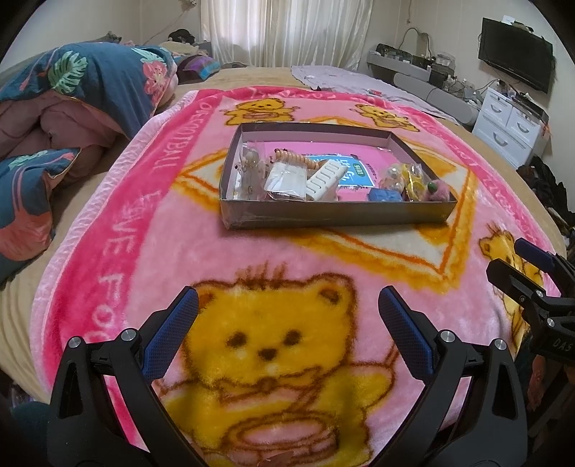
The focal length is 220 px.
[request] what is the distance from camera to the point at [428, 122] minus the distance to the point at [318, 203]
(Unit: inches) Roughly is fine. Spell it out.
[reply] sixteen inches
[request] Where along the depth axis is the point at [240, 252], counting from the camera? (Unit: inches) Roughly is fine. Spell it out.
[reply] eight inches
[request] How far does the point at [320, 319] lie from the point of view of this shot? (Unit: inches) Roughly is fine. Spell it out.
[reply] six inches
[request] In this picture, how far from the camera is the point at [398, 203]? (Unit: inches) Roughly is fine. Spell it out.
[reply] nine inches
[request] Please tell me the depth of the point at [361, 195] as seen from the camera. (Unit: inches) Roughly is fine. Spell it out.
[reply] eleven inches
